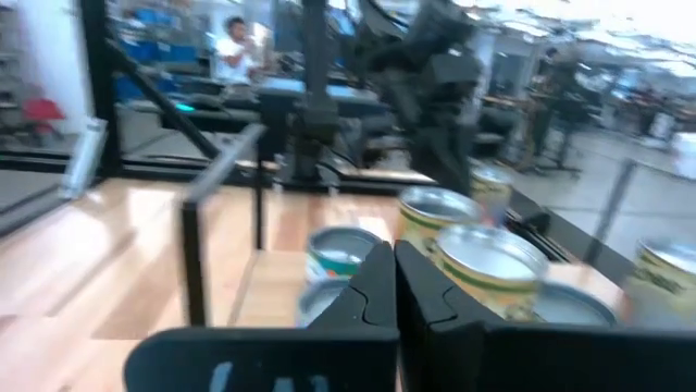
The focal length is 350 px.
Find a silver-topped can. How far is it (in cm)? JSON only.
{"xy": [494, 265], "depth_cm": 21.8}
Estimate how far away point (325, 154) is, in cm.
69.5
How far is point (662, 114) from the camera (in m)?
4.101
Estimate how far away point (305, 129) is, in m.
0.641
